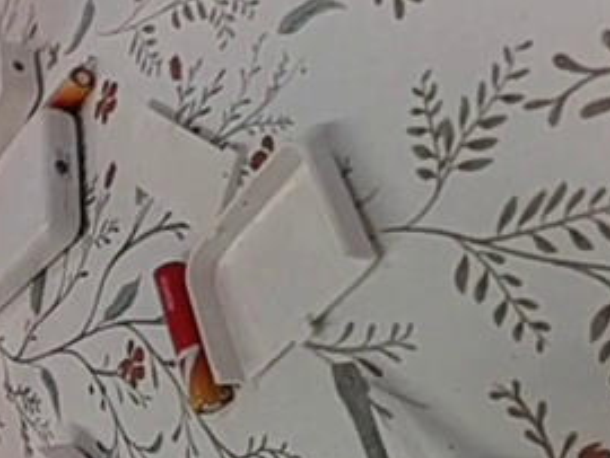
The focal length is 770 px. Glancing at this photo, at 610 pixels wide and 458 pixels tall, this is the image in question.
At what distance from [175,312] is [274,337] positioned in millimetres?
36

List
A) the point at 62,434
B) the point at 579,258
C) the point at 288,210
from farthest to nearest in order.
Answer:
1. the point at 62,434
2. the point at 288,210
3. the point at 579,258

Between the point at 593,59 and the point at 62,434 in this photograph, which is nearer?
the point at 593,59

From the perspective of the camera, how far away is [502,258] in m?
0.141

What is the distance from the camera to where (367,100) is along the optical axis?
17.3 cm

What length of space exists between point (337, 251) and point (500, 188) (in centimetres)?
4.4

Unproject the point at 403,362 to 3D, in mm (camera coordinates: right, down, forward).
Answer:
(20, 28, 157)

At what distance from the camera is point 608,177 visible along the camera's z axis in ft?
0.412

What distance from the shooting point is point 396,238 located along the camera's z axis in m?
0.162

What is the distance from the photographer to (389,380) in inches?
6.30

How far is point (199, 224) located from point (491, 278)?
0.319 ft

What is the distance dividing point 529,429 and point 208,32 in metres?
0.151

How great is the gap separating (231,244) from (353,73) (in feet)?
0.182

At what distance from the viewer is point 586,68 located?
131 millimetres

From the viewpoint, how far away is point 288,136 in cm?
19.3

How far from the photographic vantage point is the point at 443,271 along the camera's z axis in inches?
5.96

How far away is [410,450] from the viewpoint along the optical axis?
0.154 metres

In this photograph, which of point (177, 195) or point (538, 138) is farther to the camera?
point (177, 195)

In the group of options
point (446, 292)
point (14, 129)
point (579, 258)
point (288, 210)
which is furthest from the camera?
point (14, 129)

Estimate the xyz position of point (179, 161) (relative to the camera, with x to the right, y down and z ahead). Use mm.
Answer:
(-37, -20, 224)

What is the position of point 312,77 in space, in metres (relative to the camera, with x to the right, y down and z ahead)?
(0.001, -0.037, 0.187)

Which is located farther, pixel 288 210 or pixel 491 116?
pixel 288 210

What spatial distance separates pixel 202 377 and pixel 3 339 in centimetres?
18.3
